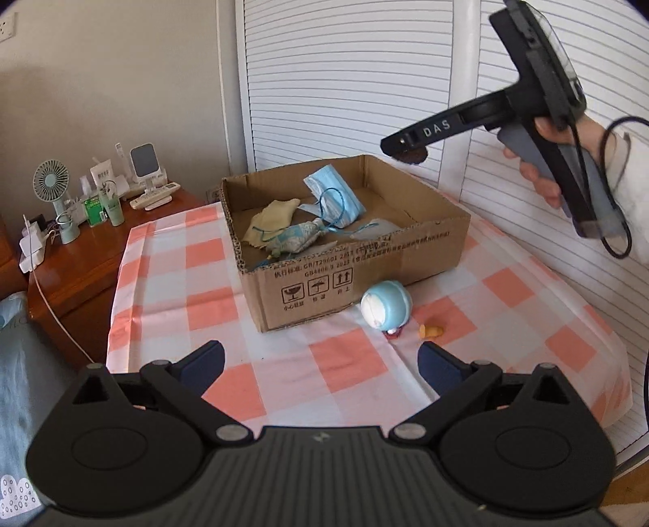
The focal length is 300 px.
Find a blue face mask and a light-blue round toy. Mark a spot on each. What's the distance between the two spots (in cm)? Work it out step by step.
Blue face mask: pixel (335, 197), depth ≈ 39.8 cm
Light-blue round toy: pixel (385, 304), depth ≈ 26.1 cm
Offset in the image plane ≈ 13.5 cm
Depth offset = 39.8 - 26.1 = 13.7 cm
Total distance = sqrt(offset in the image plane^2 + depth offset^2) = sqrt(13.5^2 + 13.7^2) = 19.2 cm
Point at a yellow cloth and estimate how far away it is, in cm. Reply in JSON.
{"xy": [272, 217], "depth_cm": 39.5}
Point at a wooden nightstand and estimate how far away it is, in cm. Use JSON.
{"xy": [81, 260], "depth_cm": 49.1}
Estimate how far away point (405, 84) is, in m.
0.52
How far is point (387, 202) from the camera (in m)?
0.47
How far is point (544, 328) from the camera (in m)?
0.27
